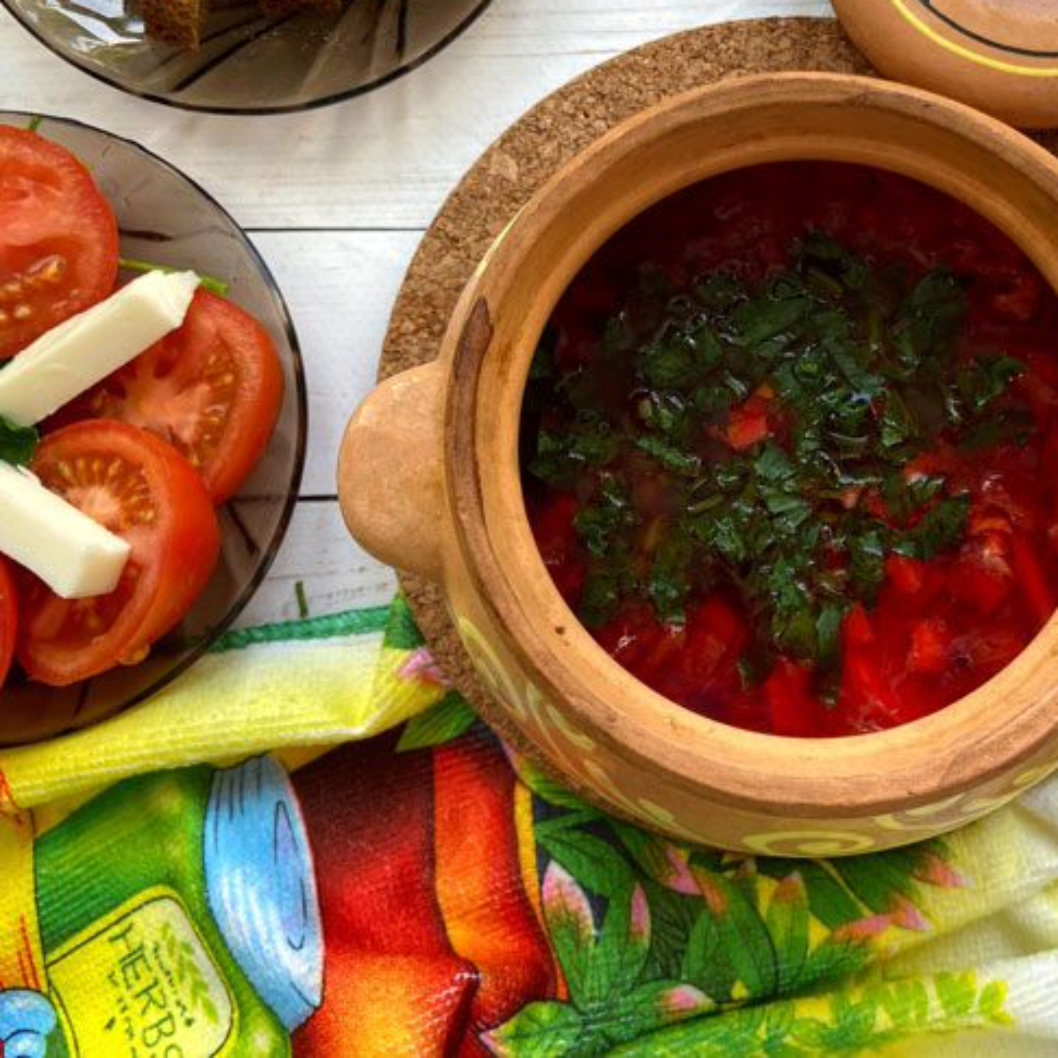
<question>What gripper opening do I need for the tomato slice at (151, 534), in cm? Leave out the unit.</question>
<answer>6.1</answer>
<question>If I'm looking through this camera, how far away is the round cork mat, in cm? Leave out the unit.</question>
<answer>55.8</answer>
<question>Depth to the clay pot at (697, 760), please. Use cm. Leave out the unit.</question>
<answer>45.6</answer>
